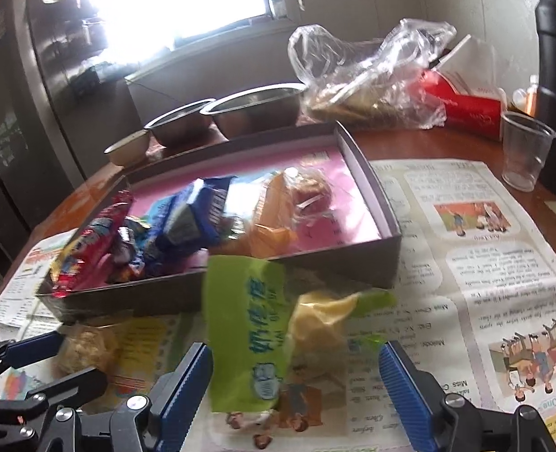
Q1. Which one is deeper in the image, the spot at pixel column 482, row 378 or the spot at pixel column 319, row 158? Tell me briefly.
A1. Probably the spot at pixel column 319, row 158.

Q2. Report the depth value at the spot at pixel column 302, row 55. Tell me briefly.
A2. Around 348 mm.

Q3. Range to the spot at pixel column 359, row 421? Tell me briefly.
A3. About 99 mm from the camera.

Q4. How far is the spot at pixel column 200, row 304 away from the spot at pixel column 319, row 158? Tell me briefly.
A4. approx 206 mm

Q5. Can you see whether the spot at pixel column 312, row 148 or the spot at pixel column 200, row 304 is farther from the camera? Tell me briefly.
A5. Looks like the spot at pixel column 312, row 148.

